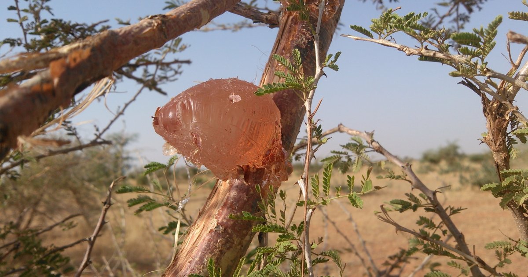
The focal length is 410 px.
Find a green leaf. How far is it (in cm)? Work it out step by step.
Location: (132, 189)
Endpoints: (115, 191), (150, 190)
Apparent size = √((150 - 115)² + (191 - 190)²) = 35 px
Real size ≈ 1.7 cm
Depth = focal length × real size / apparent size = 410 × 1.7 / 35 = 19.9 cm
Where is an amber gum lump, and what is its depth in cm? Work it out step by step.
Location: (225, 129)
Endpoints: (158, 107), (291, 165)
Apparent size = √((291 - 158)² + (165 - 107)²) = 145 px
Real size ≈ 5.6 cm
Depth = focal length × real size / apparent size = 410 × 5.6 / 145 = 15.8 cm
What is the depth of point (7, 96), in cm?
9.8
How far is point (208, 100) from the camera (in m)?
0.15
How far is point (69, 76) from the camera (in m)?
0.11
